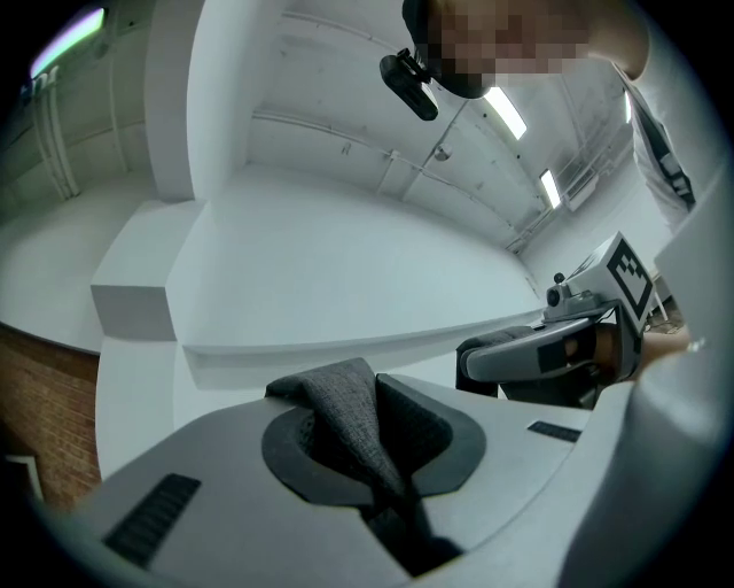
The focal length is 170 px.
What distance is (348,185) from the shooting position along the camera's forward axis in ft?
5.479

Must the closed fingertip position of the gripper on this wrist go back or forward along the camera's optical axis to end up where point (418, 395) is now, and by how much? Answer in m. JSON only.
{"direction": "back", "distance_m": 0.031}

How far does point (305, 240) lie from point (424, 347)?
1.029m

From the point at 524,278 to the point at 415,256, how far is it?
127.43 inches

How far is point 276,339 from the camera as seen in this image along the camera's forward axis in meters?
0.638

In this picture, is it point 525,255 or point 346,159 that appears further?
point 525,255

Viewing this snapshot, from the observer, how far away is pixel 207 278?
62.5 centimetres

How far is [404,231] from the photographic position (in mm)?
1552

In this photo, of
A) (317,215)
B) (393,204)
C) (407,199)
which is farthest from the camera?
(407,199)

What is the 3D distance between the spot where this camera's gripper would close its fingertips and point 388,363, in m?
0.915

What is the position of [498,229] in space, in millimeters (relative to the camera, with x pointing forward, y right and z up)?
(2819, 2554, 1246)

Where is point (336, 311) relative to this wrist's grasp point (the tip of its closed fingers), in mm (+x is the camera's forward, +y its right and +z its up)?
(708, -157, -38)

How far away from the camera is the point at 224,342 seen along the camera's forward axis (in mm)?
539

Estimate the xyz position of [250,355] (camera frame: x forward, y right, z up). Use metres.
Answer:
(0.685, -0.537, -0.288)

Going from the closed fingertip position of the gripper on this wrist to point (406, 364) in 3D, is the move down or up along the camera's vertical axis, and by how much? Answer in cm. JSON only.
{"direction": "down", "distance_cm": 37.9}

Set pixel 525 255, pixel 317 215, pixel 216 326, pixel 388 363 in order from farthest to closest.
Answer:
pixel 525 255 > pixel 317 215 > pixel 388 363 > pixel 216 326

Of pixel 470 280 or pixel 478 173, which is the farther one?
pixel 478 173

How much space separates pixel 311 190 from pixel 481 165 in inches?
92.24

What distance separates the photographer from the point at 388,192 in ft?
6.337

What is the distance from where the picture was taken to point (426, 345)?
44.29 inches

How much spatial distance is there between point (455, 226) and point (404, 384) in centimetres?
283.7

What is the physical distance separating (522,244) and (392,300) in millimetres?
4603

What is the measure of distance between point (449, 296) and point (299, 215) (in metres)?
1.252

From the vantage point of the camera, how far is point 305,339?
68.7 centimetres

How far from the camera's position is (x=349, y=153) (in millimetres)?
1469

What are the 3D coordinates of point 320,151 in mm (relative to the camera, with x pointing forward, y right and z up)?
(1386, -459, 1382)
